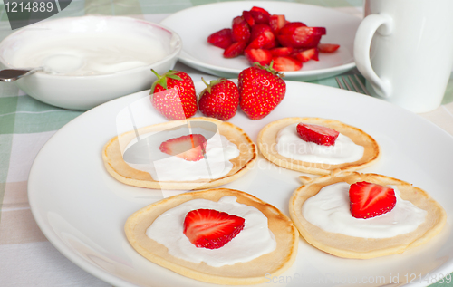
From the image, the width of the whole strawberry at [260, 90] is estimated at 1.3 inches.
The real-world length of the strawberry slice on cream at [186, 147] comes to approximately 1.2 inches.
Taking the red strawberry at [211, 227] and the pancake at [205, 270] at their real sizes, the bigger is the pancake.
